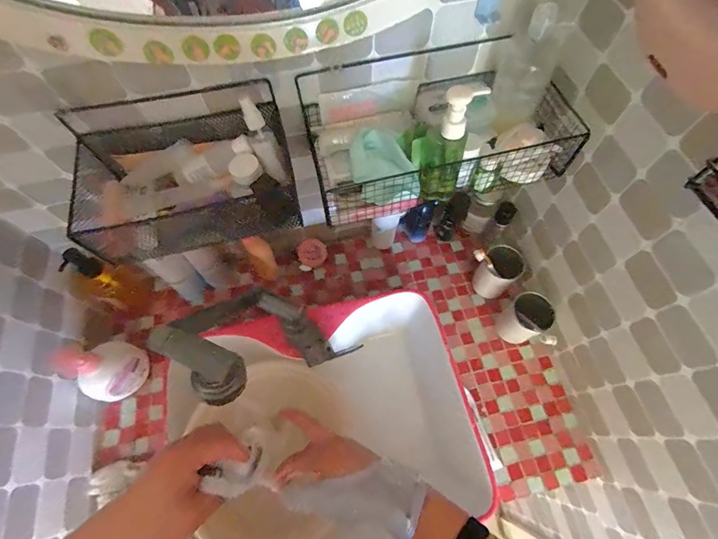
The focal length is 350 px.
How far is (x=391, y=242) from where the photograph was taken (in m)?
0.799

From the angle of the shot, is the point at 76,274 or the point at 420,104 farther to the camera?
the point at 76,274

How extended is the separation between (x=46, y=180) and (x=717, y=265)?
2.766ft

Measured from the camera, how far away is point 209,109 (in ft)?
1.501

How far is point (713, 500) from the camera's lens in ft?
1.396

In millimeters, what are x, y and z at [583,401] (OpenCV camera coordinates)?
(421, 248, 656)

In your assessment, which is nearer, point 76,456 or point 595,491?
point 76,456

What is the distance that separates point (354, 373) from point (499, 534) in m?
0.901

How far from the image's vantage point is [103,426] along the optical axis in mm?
650

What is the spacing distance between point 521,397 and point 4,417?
0.822 meters

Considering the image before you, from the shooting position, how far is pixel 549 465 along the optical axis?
24.51 inches

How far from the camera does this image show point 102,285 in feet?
2.146

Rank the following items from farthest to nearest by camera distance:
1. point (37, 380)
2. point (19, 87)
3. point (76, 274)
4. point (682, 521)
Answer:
point (76, 274), point (37, 380), point (682, 521), point (19, 87)

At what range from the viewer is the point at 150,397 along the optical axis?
668 mm

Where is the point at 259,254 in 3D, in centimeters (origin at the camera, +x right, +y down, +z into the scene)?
(-21.2, -3.2, 74.2)

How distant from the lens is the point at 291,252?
0.774 meters

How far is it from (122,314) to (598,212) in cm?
84.6

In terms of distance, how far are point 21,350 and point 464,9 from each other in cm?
77.7

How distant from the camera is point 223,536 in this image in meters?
0.497

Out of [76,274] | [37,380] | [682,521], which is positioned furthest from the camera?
[76,274]

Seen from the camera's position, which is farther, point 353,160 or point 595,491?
point 595,491

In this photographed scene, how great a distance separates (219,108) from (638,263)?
1.928 feet

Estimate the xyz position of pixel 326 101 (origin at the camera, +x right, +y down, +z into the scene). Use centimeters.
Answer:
(-4.5, -23.3, 48.5)
